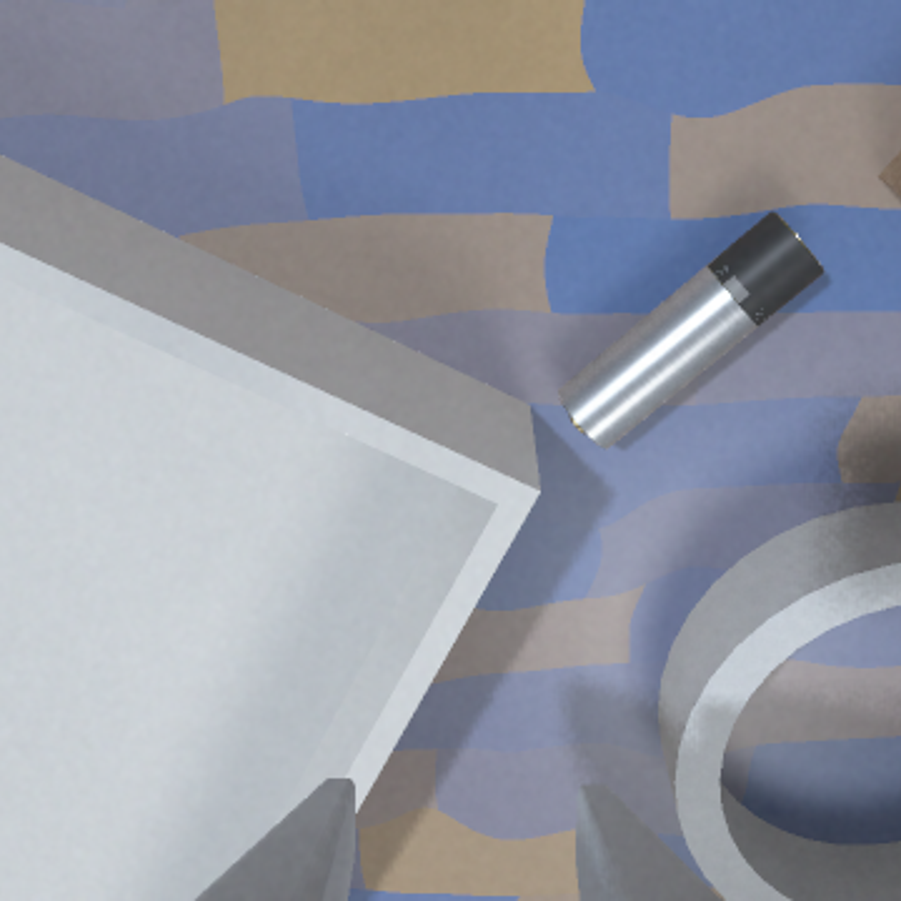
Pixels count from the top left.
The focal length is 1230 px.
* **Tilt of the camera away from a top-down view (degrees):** 23
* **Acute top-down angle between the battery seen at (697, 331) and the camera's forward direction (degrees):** 45
